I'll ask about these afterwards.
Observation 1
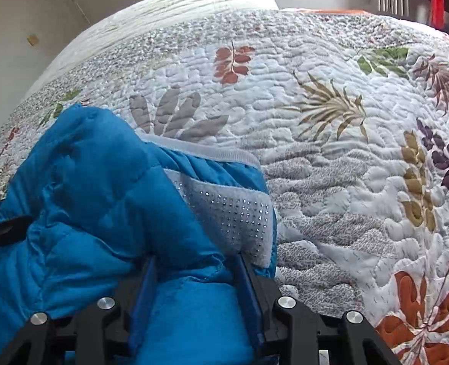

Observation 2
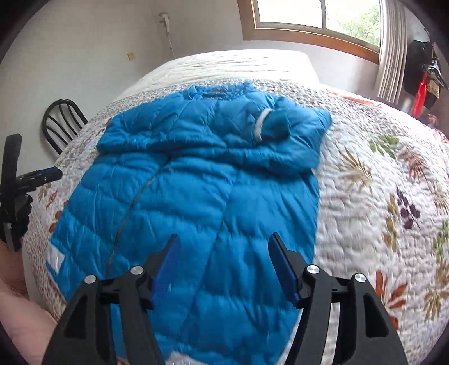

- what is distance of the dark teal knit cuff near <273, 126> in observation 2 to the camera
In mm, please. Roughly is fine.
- ~241 mm
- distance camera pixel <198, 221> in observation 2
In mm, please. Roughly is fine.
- ~182 mm
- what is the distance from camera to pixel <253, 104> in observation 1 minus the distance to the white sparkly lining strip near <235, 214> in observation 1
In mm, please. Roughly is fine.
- ~106 mm
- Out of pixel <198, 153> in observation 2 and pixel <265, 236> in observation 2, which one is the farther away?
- Pixel <198, 153> in observation 2
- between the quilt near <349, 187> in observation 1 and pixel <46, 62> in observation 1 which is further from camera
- Pixel <46, 62> in observation 1
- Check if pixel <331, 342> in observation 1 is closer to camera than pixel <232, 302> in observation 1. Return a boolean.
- True
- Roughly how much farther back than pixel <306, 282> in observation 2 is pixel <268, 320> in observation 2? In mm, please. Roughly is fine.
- ~51 mm
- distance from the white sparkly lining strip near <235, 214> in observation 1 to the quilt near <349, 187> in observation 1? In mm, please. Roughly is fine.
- ~89 mm
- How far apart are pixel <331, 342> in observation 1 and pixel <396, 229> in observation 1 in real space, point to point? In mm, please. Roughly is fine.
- ~114 mm
